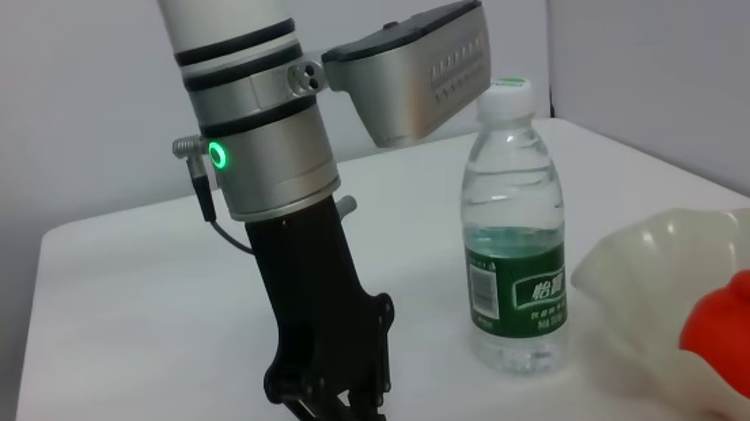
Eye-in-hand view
1. how long is the bottle actually, not in the image
[inches] No need to be exact. Return JSON.
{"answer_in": 7}
2. How broad is the bottle in inches? No need to be exact. Return JSON.
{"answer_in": 2}
3. For this image, determine the depth of the bottle. [inches] No need to be exact. Return JSON.
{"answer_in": 19}
